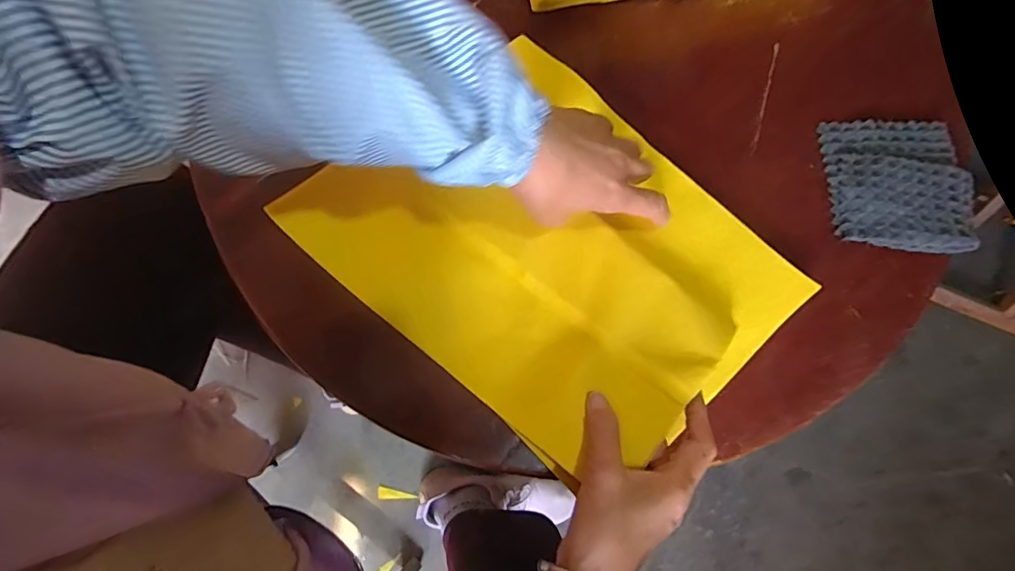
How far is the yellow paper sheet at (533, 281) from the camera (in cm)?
40.3
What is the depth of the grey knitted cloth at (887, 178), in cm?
44.4
